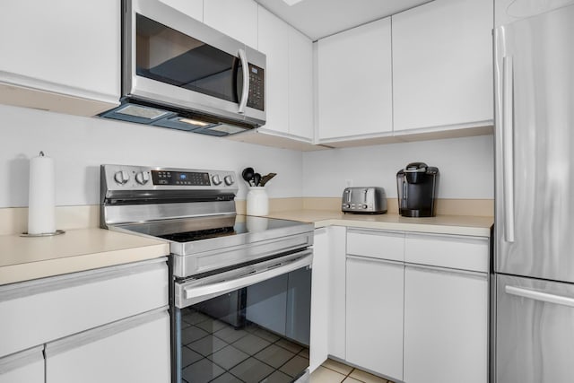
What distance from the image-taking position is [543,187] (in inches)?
47.9

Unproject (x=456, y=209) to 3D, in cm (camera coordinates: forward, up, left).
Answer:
(203, -11, -108)

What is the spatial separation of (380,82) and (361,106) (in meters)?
0.18

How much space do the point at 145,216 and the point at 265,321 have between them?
747 mm

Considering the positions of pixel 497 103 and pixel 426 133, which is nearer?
pixel 497 103

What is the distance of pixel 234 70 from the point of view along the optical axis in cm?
161

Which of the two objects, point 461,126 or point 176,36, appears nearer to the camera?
point 176,36

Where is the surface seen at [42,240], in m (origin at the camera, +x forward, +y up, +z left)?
(1.07, -0.17, 0.82)

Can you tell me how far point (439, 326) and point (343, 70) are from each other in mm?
1630

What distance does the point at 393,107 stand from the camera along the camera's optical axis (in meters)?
1.95

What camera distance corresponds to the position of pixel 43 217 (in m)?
1.18

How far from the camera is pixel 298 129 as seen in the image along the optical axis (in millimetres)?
2100

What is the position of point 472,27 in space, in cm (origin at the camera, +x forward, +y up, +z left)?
(168, 87, -98)

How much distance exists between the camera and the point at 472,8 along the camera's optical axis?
1682mm

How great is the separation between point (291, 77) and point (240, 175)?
721mm

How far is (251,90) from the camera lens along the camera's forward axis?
1.69 meters

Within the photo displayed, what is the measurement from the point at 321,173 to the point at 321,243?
3.05 feet

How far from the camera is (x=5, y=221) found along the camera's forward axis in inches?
47.6

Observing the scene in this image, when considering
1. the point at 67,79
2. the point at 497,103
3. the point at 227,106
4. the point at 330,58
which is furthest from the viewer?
the point at 330,58

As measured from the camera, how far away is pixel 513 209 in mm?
1276

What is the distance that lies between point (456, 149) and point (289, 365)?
162 cm

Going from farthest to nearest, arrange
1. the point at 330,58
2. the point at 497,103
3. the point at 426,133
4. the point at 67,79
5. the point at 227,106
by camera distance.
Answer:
the point at 330,58 → the point at 426,133 → the point at 227,106 → the point at 497,103 → the point at 67,79
